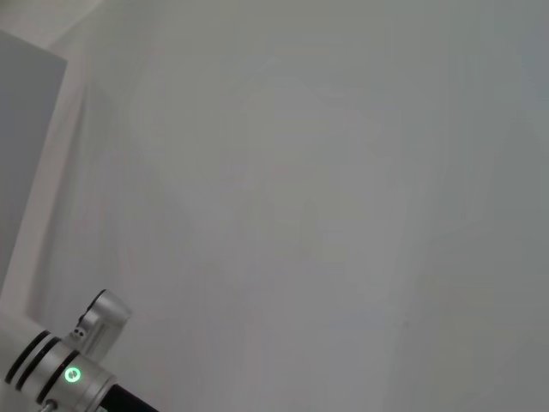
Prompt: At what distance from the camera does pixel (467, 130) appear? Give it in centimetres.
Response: approx. 59.4 centimetres

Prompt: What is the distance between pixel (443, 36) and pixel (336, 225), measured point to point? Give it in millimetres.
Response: approx. 270 millimetres

